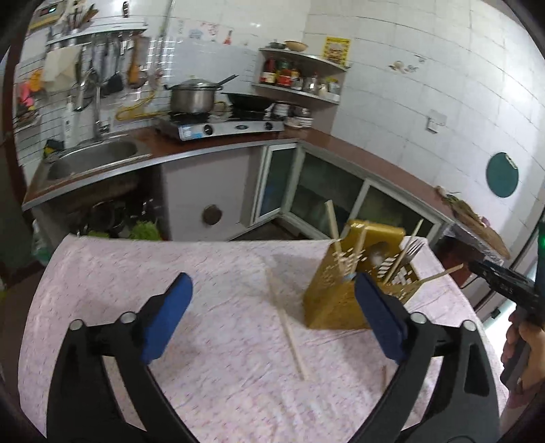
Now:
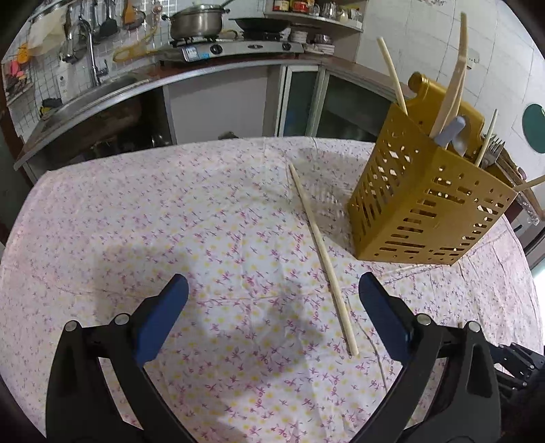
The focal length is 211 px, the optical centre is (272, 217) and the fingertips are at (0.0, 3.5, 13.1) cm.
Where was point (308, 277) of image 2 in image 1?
[277, 339]
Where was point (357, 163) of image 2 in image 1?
[313, 263]
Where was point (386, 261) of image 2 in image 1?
[327, 329]
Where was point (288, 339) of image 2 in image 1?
[267, 371]
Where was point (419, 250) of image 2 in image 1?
[346, 324]
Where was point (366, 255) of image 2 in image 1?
[314, 326]
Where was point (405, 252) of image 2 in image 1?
[337, 325]
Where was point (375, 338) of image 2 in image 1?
[317, 372]
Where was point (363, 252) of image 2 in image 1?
[310, 325]
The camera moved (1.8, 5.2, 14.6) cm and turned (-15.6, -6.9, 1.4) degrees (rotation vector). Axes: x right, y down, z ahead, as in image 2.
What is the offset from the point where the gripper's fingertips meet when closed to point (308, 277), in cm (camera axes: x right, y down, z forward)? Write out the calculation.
Match in image 1: (277, 339)
Lens distortion: too large to triangulate
Estimated depth ≈ 17.0 cm
Right of the camera ≈ 3.1 cm
Down from the camera ≈ 5.1 cm
Offset = (right, down, depth) - fingertips = (3.1, 5.1, 17.0) - (0.0, 3.5, 13.1) = (3.1, 1.6, 3.9) cm
Would closing now pinch that exact spot? no
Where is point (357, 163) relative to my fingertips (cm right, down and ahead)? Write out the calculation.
Match in image 1: (313, 263)
Lens distortion: too large to triangulate
Estimated depth ≈ 27.9 cm
Right of the camera ≈ 12.2 cm
Down from the camera ≈ -7.7 cm
Offset = (right, down, depth) - fingertips = (12.2, -7.7, 27.9) - (0.0, 3.5, 13.1) = (12.2, -11.2, 14.8) cm
Would closing now pinch that exact spot? no
